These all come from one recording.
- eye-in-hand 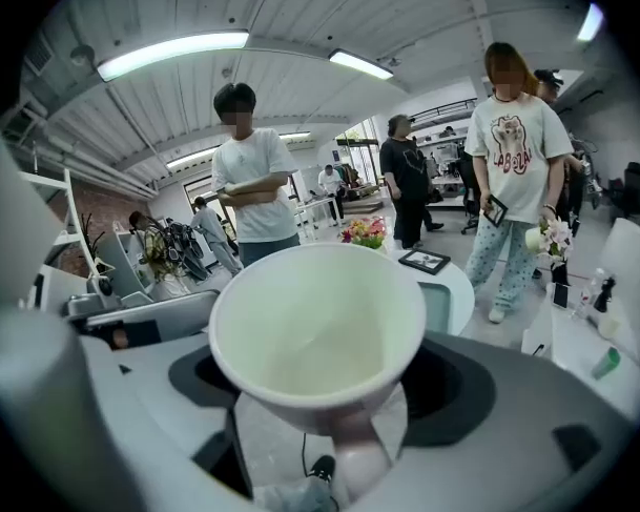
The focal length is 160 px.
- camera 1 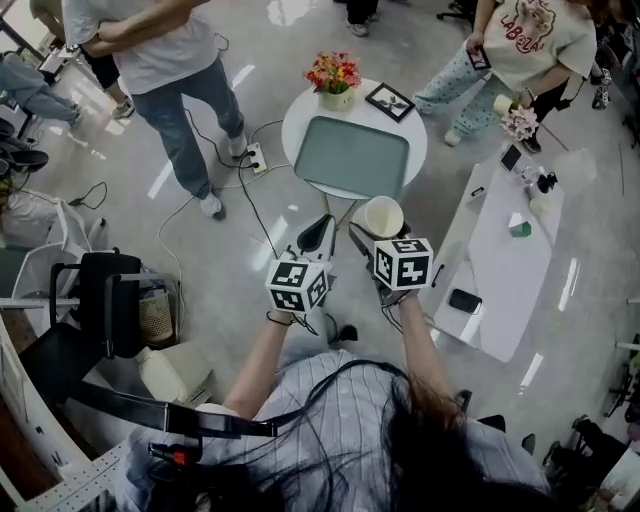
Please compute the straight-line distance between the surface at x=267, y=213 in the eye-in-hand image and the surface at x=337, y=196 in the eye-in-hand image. 3.14 m
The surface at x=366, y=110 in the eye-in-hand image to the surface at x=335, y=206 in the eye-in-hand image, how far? 2.91 m
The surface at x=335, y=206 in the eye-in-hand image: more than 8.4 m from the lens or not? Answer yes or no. no
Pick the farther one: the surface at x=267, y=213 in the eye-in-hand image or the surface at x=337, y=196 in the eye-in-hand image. the surface at x=337, y=196 in the eye-in-hand image
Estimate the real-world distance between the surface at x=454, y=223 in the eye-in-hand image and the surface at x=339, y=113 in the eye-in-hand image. 3.81 m
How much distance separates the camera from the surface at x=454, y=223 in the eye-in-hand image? 2.10 m
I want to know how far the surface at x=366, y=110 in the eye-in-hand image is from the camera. 3.29 m
